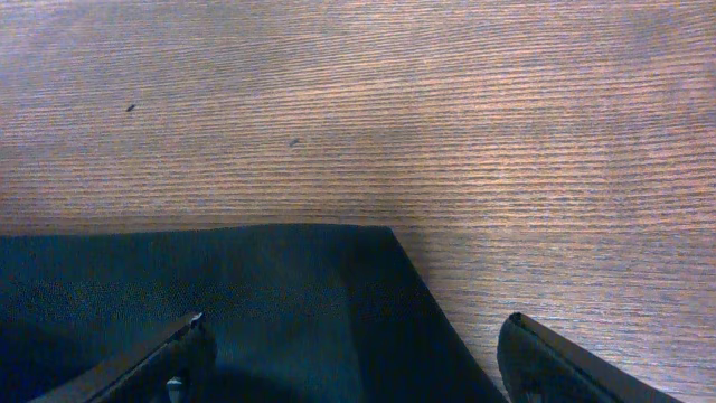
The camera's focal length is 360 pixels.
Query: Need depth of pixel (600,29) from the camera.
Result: That's 146 mm.
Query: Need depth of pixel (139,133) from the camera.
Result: That's 167 mm.
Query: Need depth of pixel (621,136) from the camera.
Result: That's 136 mm.
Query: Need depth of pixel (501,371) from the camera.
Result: That's 94 mm.
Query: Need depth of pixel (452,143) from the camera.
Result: That's 145 mm.
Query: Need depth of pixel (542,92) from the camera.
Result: That's 145 mm.
